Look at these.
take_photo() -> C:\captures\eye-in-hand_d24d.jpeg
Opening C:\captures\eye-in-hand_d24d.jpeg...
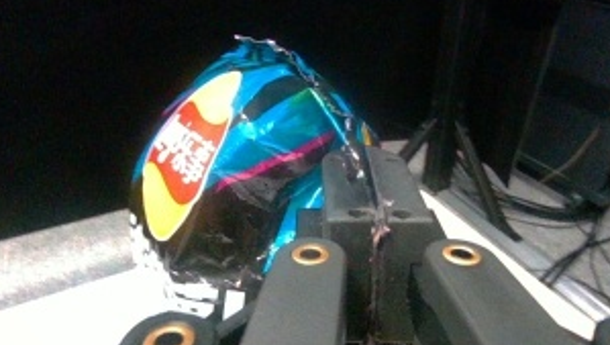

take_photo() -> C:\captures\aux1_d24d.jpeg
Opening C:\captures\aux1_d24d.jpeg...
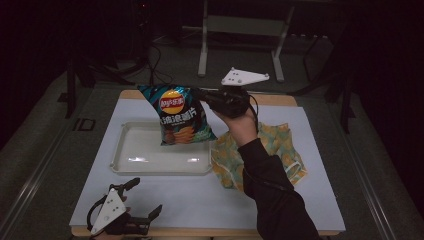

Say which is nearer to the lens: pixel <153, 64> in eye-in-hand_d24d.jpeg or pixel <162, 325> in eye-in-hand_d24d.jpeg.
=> pixel <162, 325> in eye-in-hand_d24d.jpeg
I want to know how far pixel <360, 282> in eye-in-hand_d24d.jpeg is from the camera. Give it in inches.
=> 3
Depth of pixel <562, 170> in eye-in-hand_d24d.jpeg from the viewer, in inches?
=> 56
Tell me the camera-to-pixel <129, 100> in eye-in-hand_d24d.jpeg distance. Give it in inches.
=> 41
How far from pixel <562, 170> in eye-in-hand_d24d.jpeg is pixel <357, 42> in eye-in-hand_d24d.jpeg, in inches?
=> 31
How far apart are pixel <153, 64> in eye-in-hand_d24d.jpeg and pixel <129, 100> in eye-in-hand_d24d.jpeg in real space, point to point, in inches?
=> 4
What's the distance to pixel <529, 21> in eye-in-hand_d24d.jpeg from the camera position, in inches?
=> 48
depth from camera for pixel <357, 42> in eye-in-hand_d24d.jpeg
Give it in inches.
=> 50
